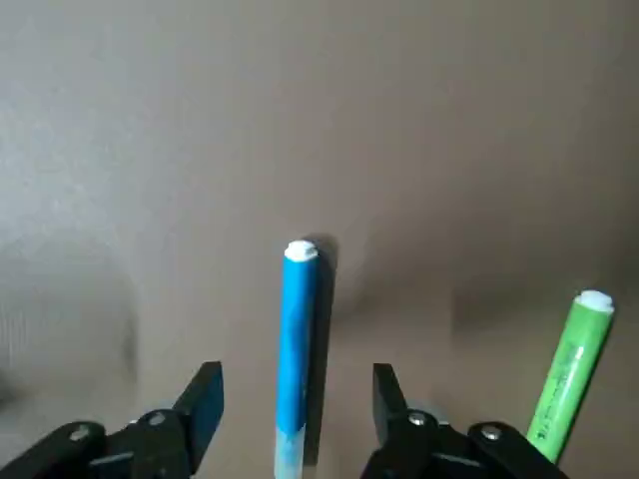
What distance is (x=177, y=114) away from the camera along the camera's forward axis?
0.167m

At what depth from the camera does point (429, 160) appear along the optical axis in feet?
0.547

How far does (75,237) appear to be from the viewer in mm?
184

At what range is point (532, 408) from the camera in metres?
0.197

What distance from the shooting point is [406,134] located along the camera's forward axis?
0.539 feet

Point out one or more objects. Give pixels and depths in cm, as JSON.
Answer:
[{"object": "blue marker", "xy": [297, 344], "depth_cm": 18.3}, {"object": "green marker", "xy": [571, 374], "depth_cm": 18.2}]

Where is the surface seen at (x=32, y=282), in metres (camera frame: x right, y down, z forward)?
(-0.144, 0.021, 0.192)

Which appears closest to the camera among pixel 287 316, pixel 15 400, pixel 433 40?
pixel 433 40

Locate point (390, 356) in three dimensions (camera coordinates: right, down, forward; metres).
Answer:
(0.035, 0.058, 0.193)

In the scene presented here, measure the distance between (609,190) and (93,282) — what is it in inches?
9.56

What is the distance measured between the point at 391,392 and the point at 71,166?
168mm

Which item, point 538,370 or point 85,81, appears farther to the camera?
point 538,370

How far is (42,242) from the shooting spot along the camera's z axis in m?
0.186

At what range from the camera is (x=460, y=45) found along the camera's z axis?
154 mm

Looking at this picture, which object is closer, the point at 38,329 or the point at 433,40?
the point at 433,40

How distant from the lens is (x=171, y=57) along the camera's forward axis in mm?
161

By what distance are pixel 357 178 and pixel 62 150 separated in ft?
0.440

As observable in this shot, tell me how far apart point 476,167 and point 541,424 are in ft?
0.441
